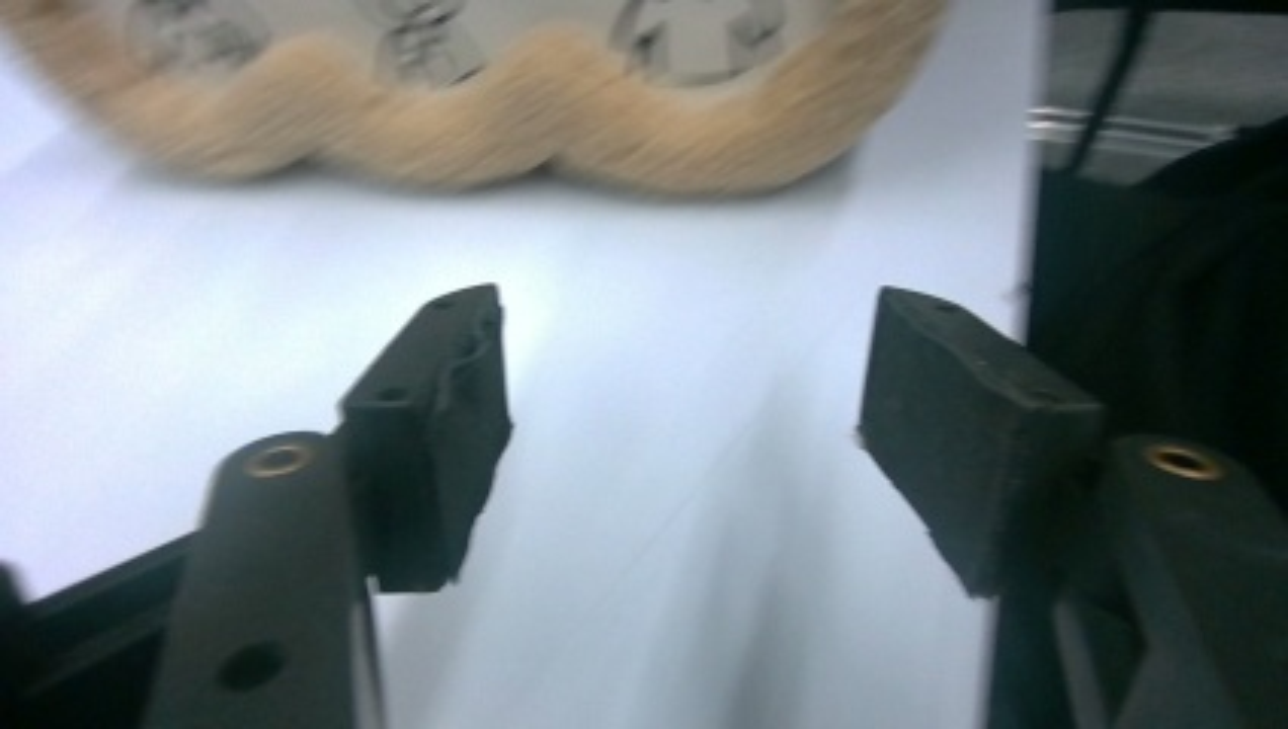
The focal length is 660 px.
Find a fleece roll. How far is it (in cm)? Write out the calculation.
Location: (502, 129)
Edge pixels: (68, 98), (897, 98)
Span in the image = 897 − 68 = 829 px
Actual span ≈ 26.3 cm
Depth = focal length × actual span ÷ span in the image = 660 × 26.3 ÷ 829 = 20.9 cm
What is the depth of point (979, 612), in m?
0.133
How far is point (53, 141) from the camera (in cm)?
27.6
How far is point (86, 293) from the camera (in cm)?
21.8
